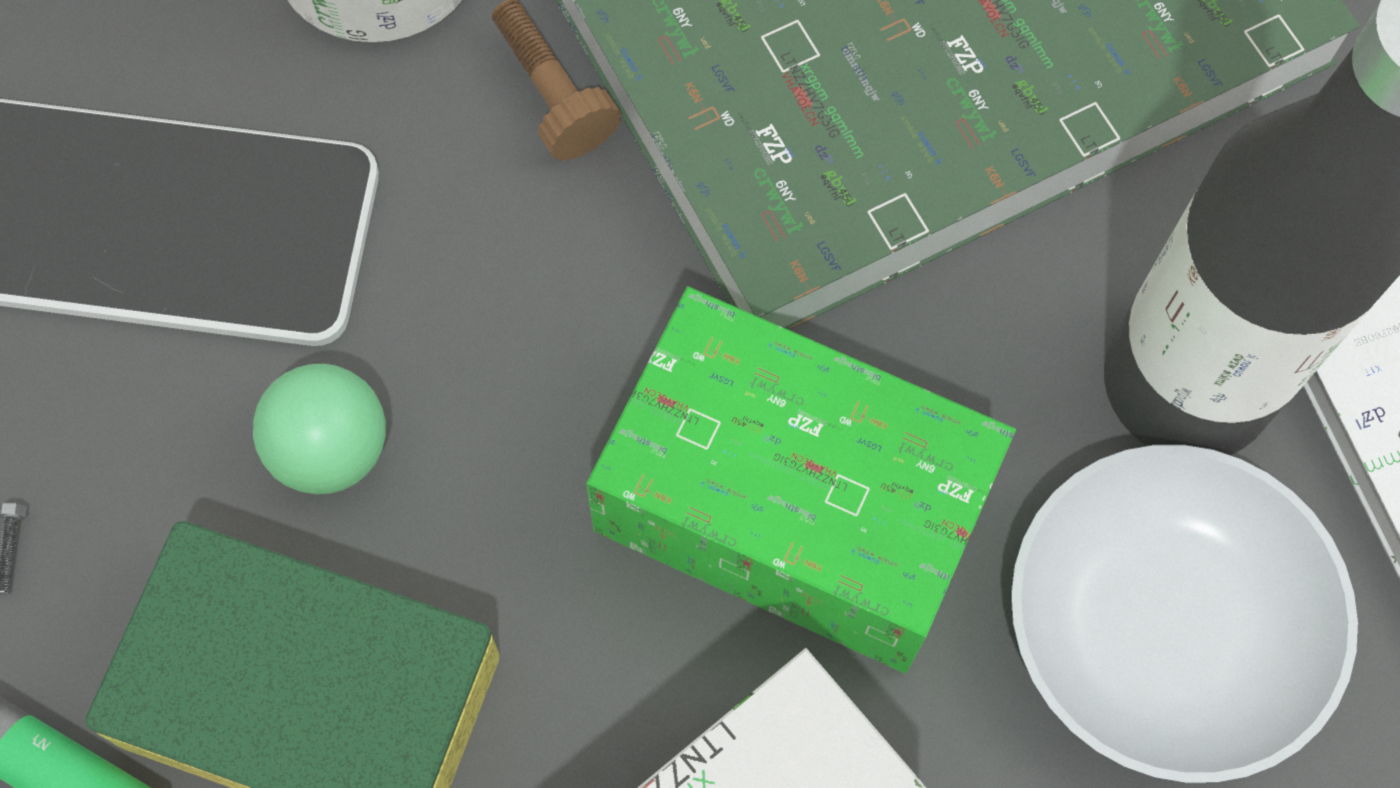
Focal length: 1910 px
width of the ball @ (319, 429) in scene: 42 mm.
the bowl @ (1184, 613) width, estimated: 109 mm.
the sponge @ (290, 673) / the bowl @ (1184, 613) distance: 288 mm.
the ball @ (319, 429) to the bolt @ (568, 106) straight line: 145 mm.
